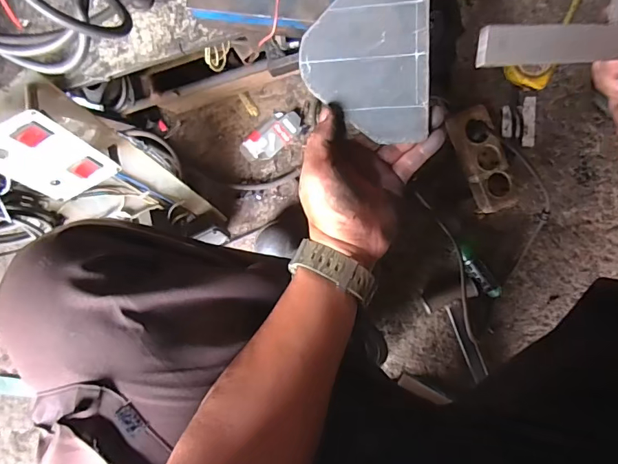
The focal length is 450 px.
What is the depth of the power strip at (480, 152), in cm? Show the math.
Edge pixels: (464, 110), (503, 209)
True size ~ 16.5 cm
Apparent size = sqrt((503 - 464)**2 + (209 - 110)**2) = 106 px
Distance = focal length * true size / apparent size = 450 * 16.5 / 106 = 70.0 cm
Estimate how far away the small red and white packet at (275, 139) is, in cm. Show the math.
Edge pixels: (246, 157), (299, 115)
True size ~ 11.3 cm
Apparent size = sqrt((299 - 246)**2 + (157 - 115)**2) = 68 px
Distance = focal length * true size / apparent size = 450 * 11.3 / 68 = 74.8 cm
